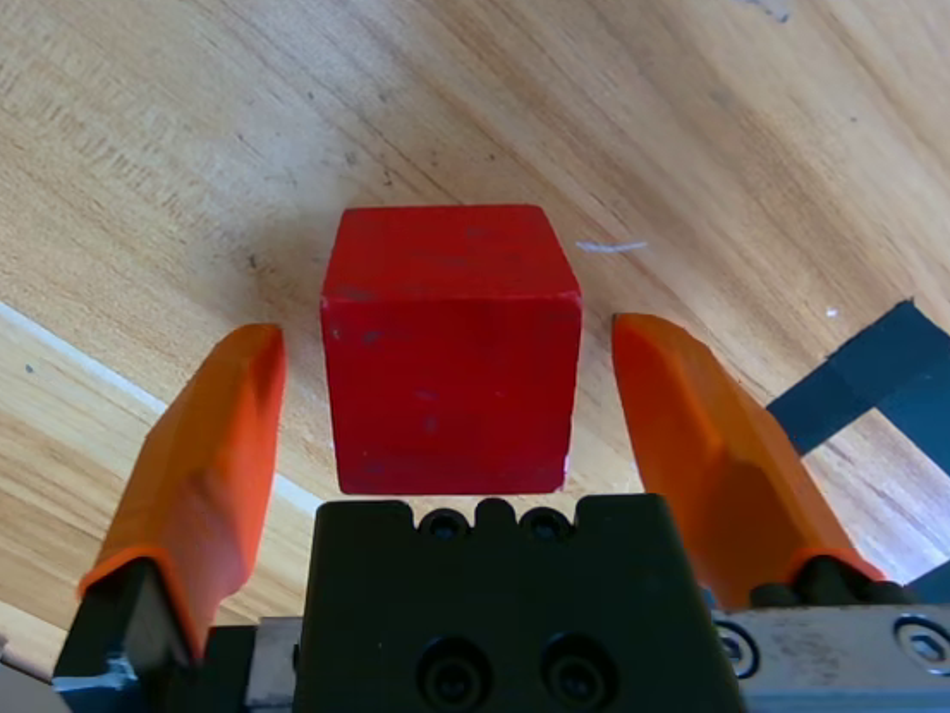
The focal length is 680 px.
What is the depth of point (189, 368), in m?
0.15
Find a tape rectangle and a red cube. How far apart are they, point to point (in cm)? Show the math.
Tape rectangle: pixel (890, 371), depth ≈ 15.5 cm
Red cube: pixel (447, 349), depth ≈ 10.4 cm
Difference across the image ≈ 10.6 cm
Depth difference = 15.5 − 10.4 = 5.1 cm
Distance = √(difference across the image² + depth difference²) = √(10.6² + 5.1²) = 11.8 cm
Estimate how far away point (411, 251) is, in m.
0.12
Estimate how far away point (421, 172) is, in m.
0.13
